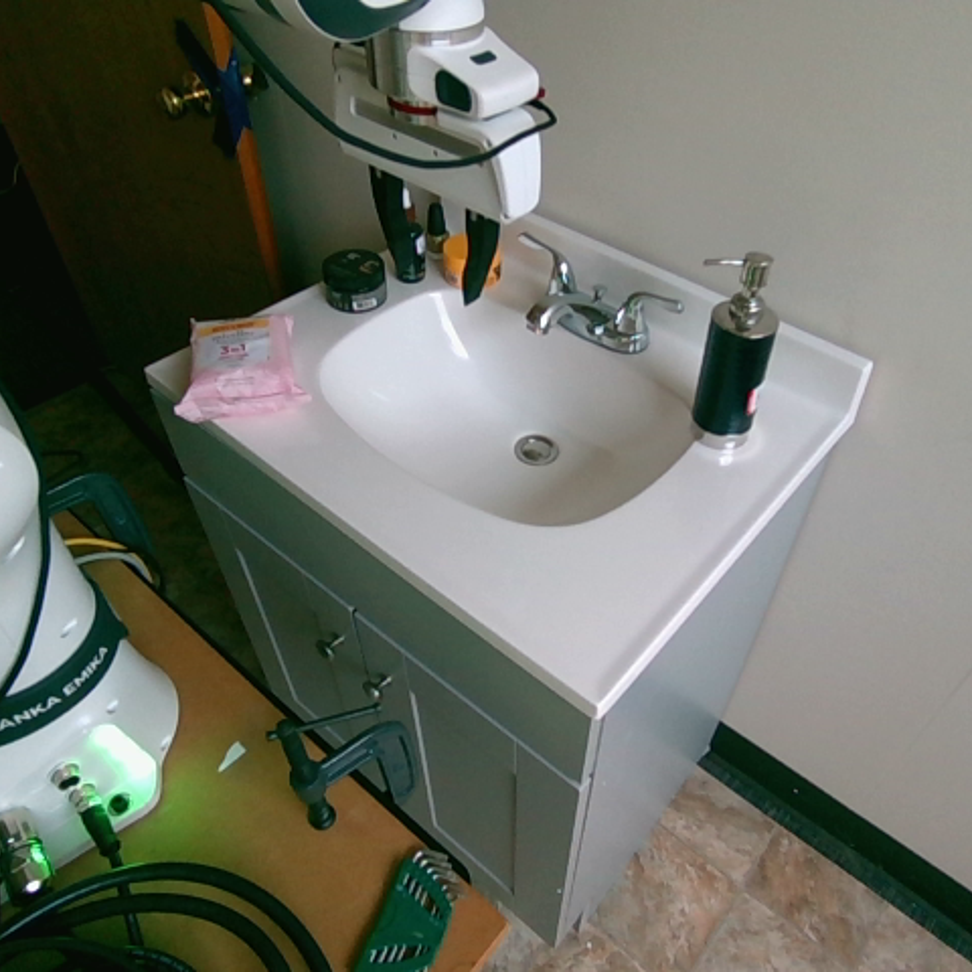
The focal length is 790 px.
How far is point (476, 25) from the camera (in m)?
0.556
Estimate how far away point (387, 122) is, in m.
0.625
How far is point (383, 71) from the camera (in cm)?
56.3
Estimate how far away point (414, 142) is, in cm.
61.8
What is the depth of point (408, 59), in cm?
54.7
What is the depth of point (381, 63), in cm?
55.9
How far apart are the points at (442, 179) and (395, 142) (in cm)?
5.2
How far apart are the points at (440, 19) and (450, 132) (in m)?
0.077
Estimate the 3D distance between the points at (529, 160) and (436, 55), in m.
0.094
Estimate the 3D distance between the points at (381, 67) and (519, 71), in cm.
9.8
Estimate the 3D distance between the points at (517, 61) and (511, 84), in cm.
2.6
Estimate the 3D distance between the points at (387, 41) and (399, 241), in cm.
19.4
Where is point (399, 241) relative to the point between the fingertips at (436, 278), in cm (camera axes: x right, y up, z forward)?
-3.3, 3.2, -0.2
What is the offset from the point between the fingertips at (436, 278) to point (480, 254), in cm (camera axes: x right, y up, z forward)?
4.5, 0.6, -5.6
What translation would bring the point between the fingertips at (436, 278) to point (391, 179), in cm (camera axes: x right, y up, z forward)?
-3.1, 7.2, -4.6
